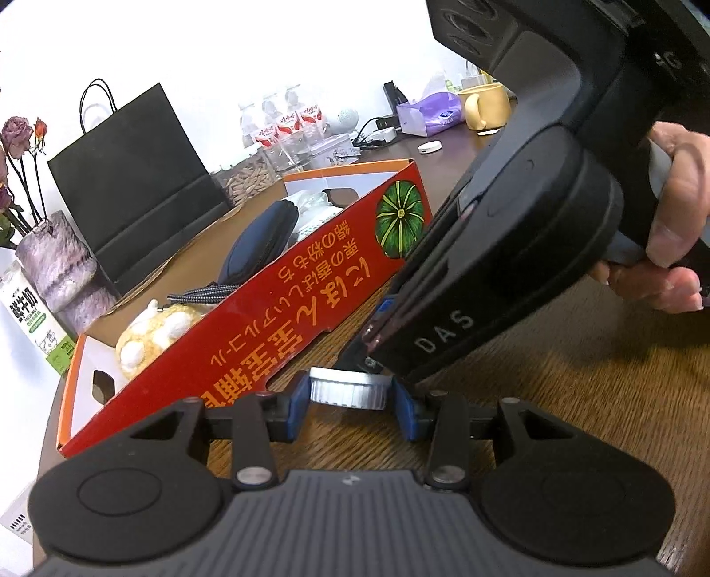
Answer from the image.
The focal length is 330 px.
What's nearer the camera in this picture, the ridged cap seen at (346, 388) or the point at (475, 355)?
Looks like the ridged cap seen at (346, 388).
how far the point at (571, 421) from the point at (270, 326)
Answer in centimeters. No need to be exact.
Best guess: 17cm.
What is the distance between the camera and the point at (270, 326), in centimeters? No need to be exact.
Estimated at 20cm.
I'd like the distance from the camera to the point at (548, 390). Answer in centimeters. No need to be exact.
The camera is 14cm from the point at (548, 390).
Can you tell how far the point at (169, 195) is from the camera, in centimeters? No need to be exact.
I'd estimate 50cm.
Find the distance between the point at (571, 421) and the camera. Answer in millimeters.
117mm from the camera.
